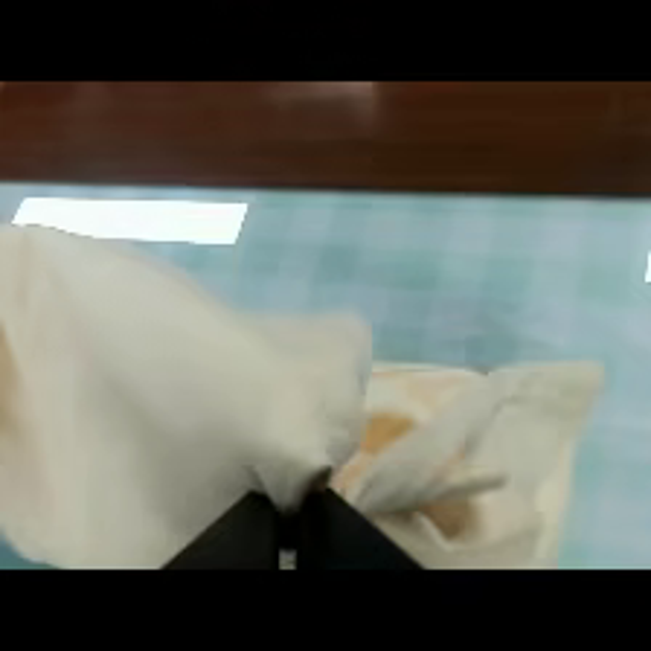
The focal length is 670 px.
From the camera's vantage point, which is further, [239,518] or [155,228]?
[155,228]

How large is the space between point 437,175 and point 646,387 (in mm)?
270

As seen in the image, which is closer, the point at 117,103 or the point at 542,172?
the point at 542,172

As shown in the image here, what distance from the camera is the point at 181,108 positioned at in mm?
769

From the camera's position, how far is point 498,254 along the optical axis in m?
0.573

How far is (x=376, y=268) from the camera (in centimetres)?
60.1

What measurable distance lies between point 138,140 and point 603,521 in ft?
1.991

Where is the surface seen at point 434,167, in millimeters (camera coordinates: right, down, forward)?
(147, -189, 643)

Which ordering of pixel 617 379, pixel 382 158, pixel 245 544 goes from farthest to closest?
pixel 382 158 > pixel 617 379 > pixel 245 544

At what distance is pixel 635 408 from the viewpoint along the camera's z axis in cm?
50.3

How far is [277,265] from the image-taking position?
63.3cm

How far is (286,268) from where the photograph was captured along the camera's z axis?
62.8 centimetres

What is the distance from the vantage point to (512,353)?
54.0 cm

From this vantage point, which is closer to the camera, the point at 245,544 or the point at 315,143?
the point at 245,544

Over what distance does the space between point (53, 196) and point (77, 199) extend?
38mm

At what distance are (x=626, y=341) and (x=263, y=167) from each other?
0.388 metres

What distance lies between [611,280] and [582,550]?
8.56 inches

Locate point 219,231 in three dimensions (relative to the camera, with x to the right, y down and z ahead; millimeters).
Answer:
(-63, -132, 669)

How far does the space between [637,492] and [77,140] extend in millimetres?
688

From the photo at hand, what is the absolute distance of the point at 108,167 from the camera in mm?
759

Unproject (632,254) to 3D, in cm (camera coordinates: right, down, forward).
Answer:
(28.2, -8.7, 53.9)

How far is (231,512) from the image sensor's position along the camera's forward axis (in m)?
0.162

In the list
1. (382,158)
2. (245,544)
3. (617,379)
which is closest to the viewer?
(245,544)
